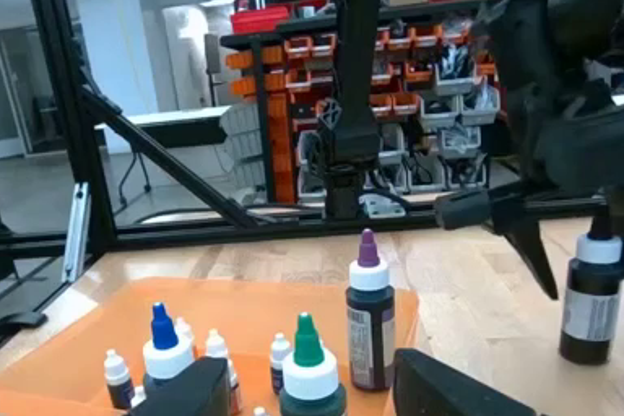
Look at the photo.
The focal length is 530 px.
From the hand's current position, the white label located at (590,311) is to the right.
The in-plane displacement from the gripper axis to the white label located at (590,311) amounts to 9 in right and 4 in down.
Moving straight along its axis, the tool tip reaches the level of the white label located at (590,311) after 10 in.
